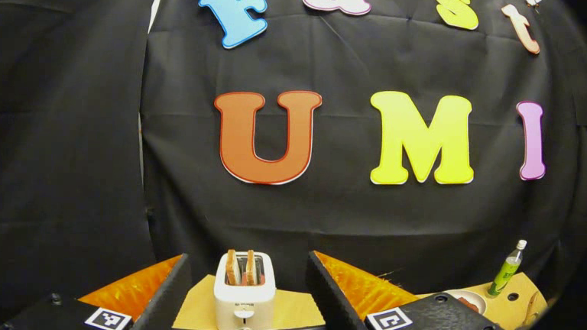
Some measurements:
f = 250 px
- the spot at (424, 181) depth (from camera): 25.1 inches.
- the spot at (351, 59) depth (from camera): 25.3 inches.
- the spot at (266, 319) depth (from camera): 15.2 inches.
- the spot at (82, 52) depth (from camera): 16.8 inches.
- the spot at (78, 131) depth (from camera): 18.6 inches.
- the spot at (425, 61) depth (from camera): 23.9 inches.
